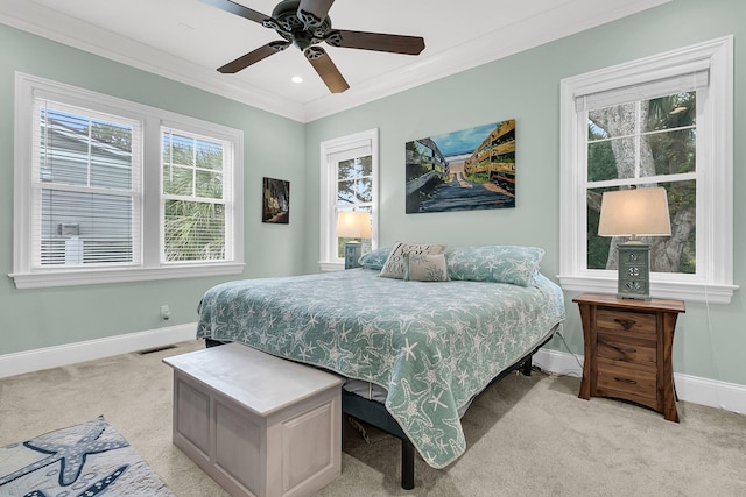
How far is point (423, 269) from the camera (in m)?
2.84
